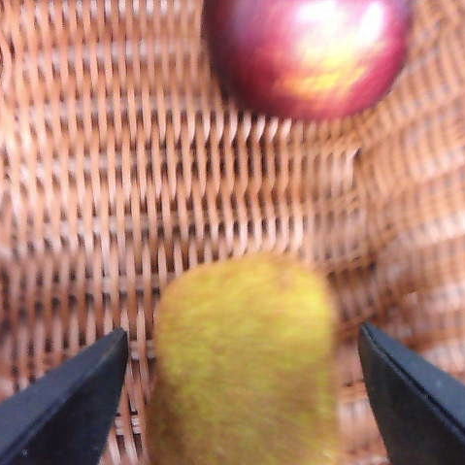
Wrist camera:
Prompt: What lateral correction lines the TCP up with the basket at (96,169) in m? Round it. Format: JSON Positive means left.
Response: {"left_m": 0.06}

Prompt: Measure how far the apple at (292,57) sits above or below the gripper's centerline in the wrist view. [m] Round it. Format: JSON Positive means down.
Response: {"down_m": -0.07}

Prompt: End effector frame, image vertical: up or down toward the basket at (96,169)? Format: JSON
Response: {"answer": "up"}

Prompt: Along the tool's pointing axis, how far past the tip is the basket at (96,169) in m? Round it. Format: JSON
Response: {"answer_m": 0.05}

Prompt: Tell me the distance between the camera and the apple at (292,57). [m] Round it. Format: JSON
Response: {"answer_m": 0.13}

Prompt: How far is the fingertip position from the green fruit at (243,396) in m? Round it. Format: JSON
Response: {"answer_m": 0.02}

